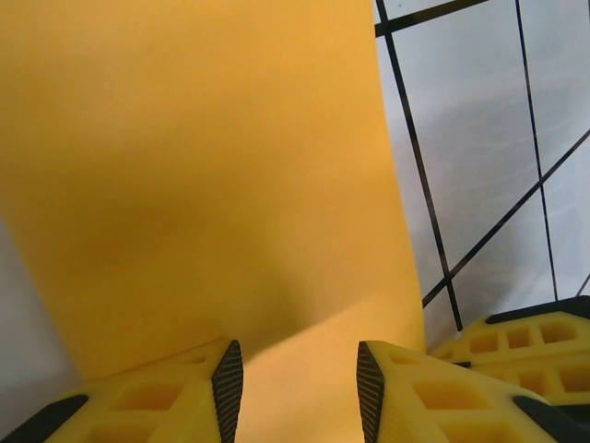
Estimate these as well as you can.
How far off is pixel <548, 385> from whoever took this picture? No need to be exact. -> 108 mm
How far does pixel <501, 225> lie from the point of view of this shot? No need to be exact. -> 178 mm
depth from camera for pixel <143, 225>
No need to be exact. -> 78 mm
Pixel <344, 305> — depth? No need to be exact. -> 114 mm
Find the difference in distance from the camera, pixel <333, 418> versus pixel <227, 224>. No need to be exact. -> 27 mm
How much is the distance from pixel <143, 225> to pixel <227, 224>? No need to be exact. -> 19 mm
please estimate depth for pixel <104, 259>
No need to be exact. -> 74 mm
